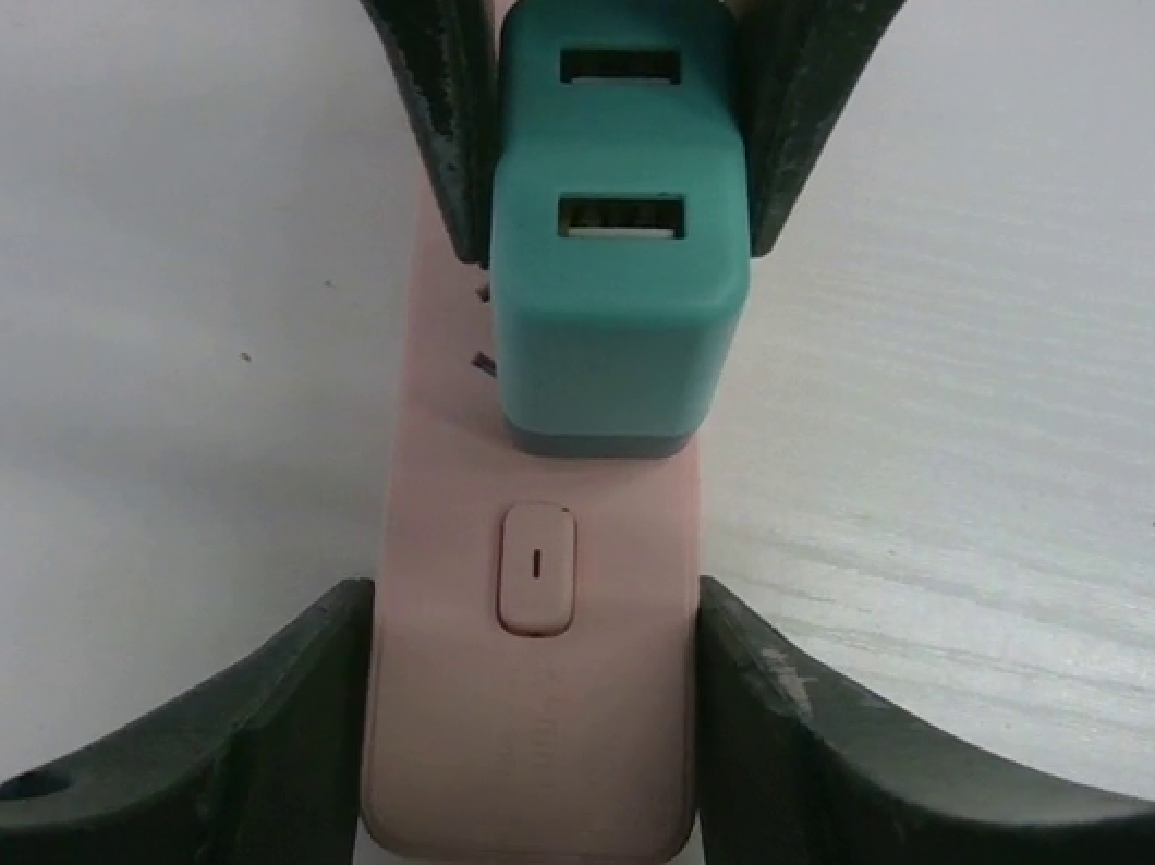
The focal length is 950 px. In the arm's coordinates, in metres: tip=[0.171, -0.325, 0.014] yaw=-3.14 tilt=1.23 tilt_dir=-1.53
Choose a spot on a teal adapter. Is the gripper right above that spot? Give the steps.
Teal adapter: at (619, 227)
Spot straight below the gripper: (530, 597)
Error right in the picture ≈ 0.017 m
Error up in the picture ≈ 0.024 m
Picture right, in the arm's axes = (cos(yaw), sin(yaw)) = (cos(-3.14), sin(-3.14)) = (-1.000, -0.002)
Picture up, in the arm's axes = (-sin(yaw), cos(yaw)) = (0.002, -1.000)
Move = error right × picture right + error up × picture up = 0.017 × (-1.000, -0.002) + 0.024 × (0.002, -1.000) = (-0.017, -0.024) m
Goal = tip + move = (0.171, -0.325) + (-0.017, -0.024) = (0.154, -0.349) m
Distance to move = √((-0.017)² + (-0.024)²) = 0.029 m
Lined up (within 0.02 m)? 0.029 ≥ 0.02, so no
